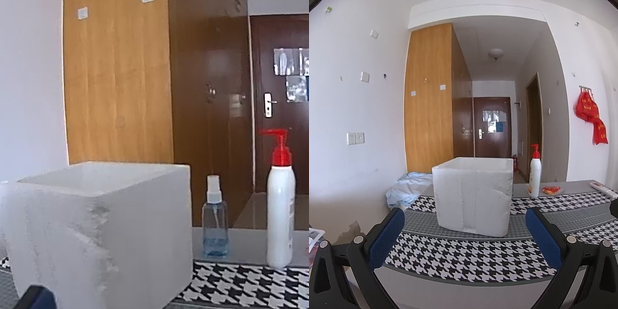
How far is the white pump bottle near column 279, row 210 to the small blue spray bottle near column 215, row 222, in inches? 4.2 inches
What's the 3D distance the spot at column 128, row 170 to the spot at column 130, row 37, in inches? 50.6 inches
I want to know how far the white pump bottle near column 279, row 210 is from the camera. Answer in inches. 18.3 inches
